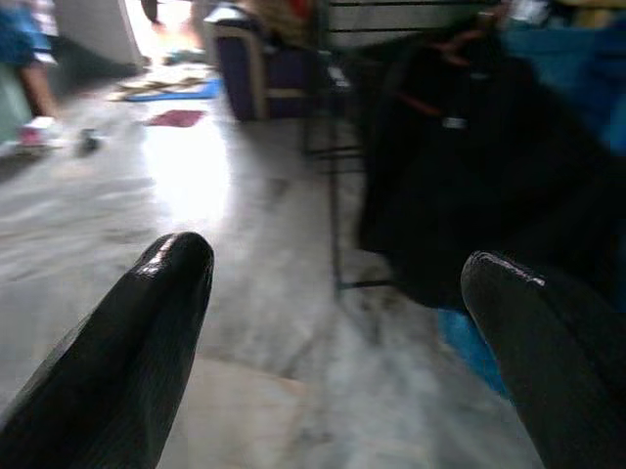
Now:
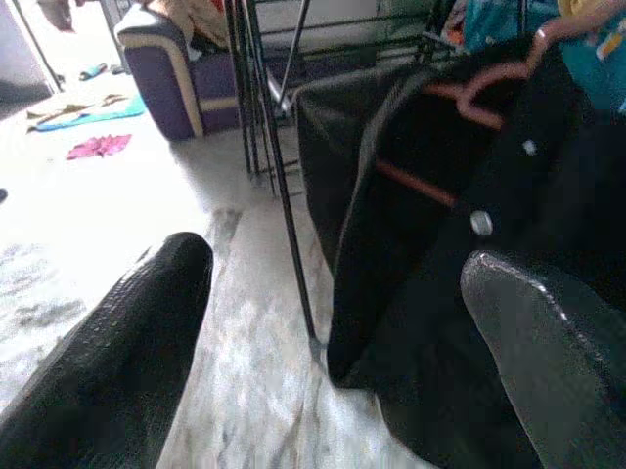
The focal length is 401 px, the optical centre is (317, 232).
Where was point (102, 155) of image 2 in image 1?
[178, 126]
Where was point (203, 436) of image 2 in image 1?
[239, 334]
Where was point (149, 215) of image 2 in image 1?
[212, 175]
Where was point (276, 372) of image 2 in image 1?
[302, 301]
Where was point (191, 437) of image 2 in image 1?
[228, 333]
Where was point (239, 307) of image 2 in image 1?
[278, 252]
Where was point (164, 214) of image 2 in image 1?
[225, 176]
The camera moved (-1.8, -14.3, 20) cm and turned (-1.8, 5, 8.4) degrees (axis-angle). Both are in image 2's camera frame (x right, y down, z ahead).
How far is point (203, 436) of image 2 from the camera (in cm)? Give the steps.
In image 1: (239, 334)
Lens distortion: small
Without the rotation = (239, 334) rotated by (1.8, -5, -8.4) degrees = (218, 336)
Disparity in y = 336 - 436 = -100 px
Pixels from centre = 336 - 232 = 104 px
Depth = (focal length * move down - pixels from centre * move ahead) / disparity = (401 * (-14.3) - 104 * 20) / (-100) = (-5734.3 - 2080) / (-100) = -7814.3 / (-100) = 78.1 cm
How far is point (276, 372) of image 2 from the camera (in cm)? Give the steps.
In image 1: (302, 301)
Lens distortion: small
Without the rotation = (302, 301) rotated by (1.8, -5, -8.4) degrees = (276, 293)
Disparity in y = 293 - 372 = -79 px
Pixels from centre = 293 - 232 = 61 px
Depth = (focal length * move down - pixels from centre * move ahead) / disparity = (401 * (-14.3) - 61 * 20) / (-79) = (-5734.3 - 1220) / (-79) = -6954.3 / (-79) = 88.0 cm
